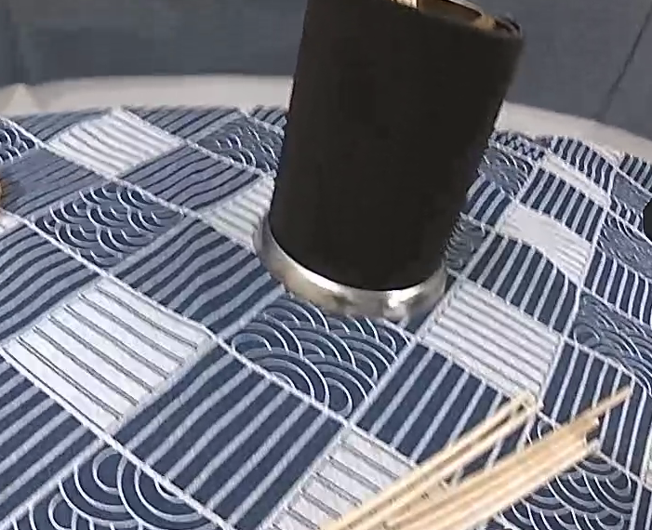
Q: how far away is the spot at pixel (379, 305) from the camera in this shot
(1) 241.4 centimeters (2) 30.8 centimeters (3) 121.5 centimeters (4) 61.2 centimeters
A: 2
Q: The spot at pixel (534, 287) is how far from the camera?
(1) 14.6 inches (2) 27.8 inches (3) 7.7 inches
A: 1
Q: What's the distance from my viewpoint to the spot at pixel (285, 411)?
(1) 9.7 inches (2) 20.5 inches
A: 1
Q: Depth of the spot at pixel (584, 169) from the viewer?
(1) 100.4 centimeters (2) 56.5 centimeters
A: 2
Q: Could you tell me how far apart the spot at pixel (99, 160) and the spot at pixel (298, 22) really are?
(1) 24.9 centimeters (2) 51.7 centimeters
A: 1
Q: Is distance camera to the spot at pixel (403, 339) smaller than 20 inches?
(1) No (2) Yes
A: 2
